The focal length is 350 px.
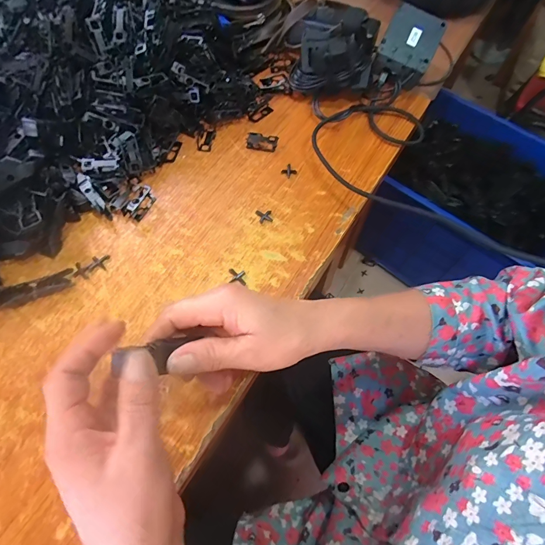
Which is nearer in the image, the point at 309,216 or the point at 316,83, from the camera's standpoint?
the point at 309,216

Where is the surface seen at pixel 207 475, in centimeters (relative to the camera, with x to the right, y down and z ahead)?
(-14.2, 44.5, 76.4)

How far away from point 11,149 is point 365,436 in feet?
1.705

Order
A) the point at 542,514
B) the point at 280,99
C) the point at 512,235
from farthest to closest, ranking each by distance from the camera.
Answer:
the point at 512,235
the point at 280,99
the point at 542,514

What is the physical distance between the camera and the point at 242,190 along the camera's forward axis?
41.5 centimetres

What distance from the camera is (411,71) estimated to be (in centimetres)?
47.6

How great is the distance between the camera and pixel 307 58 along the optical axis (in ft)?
1.503

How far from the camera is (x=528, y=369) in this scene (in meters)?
0.245

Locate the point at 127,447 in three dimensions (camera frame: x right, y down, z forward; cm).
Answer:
(-7.8, 9.5, 18.9)

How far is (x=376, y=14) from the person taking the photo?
696 millimetres

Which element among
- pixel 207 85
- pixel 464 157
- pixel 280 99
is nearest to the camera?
pixel 207 85

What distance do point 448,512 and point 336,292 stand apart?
79.1 centimetres

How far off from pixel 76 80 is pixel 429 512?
547 millimetres

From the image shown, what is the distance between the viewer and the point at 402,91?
508mm

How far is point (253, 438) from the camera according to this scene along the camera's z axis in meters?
0.751

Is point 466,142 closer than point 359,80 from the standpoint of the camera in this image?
No

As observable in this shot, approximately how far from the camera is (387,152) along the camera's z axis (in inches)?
17.95

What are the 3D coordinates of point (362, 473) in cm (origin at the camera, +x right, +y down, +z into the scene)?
(9.8, 21.9, 37.8)

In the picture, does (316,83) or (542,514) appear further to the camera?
(316,83)

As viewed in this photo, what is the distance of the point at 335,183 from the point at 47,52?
1.211 feet

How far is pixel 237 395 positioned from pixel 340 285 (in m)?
0.775

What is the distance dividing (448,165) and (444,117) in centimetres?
16.1

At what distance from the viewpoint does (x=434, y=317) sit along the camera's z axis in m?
0.306
